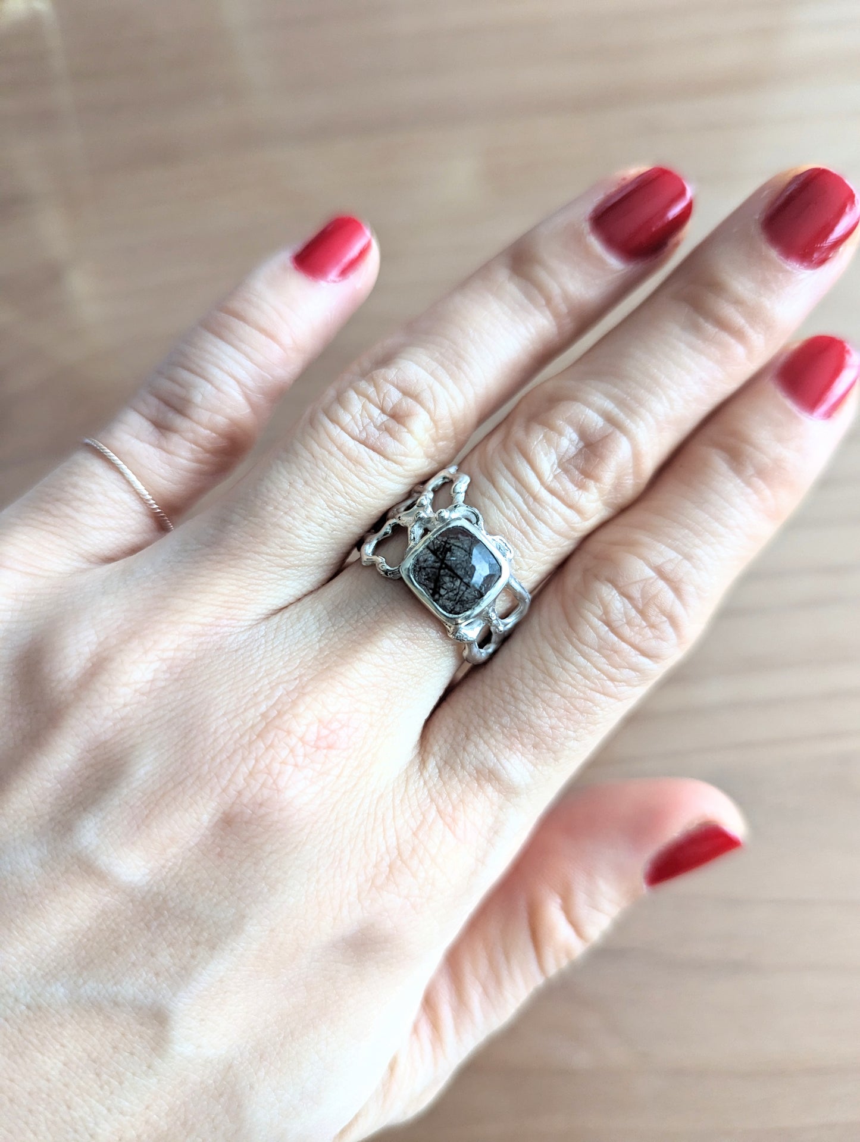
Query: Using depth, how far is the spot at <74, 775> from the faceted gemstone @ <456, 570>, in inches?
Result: Approx. 2.1 inches.
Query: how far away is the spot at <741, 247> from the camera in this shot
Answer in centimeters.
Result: Approx. 16.4 centimeters.
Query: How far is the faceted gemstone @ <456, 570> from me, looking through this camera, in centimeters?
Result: Approx. 15.6 centimeters.
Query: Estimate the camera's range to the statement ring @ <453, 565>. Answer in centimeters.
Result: Approx. 15.6 centimeters.
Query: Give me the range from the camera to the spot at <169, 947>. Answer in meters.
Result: Approx. 0.155 meters.
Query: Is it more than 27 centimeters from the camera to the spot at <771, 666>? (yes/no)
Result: No.
